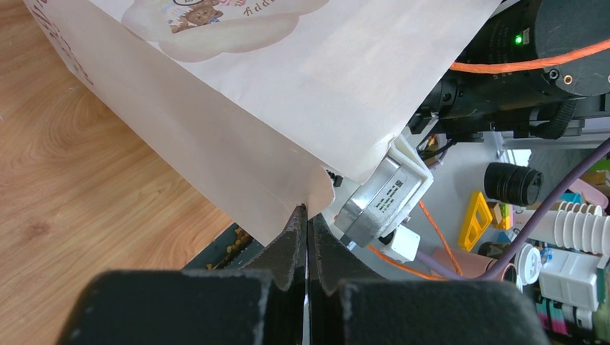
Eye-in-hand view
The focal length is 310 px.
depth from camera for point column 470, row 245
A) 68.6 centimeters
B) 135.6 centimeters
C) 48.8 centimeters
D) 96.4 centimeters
A) 68.6 centimeters
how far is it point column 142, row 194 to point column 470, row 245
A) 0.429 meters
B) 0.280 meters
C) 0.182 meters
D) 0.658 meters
D) 0.658 meters
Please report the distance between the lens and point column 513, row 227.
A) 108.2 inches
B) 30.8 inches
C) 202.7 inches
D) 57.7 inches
B) 30.8 inches
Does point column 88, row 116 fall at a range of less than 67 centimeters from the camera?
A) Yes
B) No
A) Yes
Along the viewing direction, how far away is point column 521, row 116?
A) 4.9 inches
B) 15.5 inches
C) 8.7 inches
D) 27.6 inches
C) 8.7 inches
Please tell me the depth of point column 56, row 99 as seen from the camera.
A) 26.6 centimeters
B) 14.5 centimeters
A) 26.6 centimeters
